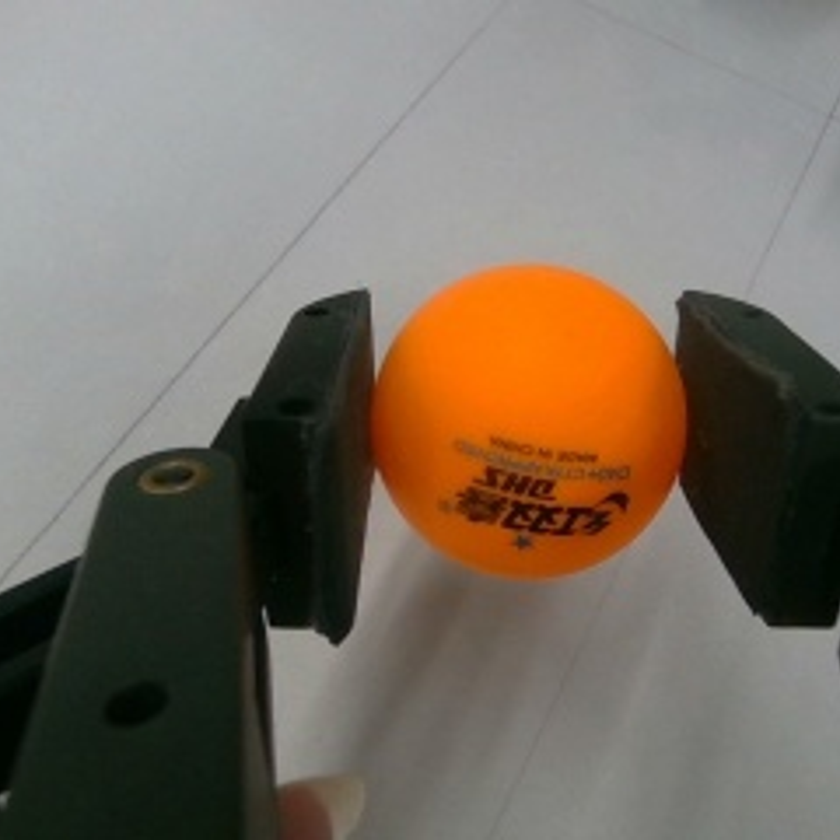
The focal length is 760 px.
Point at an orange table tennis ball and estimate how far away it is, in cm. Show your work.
Pixel: (530, 411)
Endpoints: (528, 267), (528, 575)
Size in the image = 575 - 267 = 308 px
Physical size ~ 3.3 cm
Depth = focal length * physical size / size in the image = 760 * 3.3 / 308 = 8.1 cm
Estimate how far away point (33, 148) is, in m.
0.169
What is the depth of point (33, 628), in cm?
7.3
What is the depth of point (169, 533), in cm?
6.7
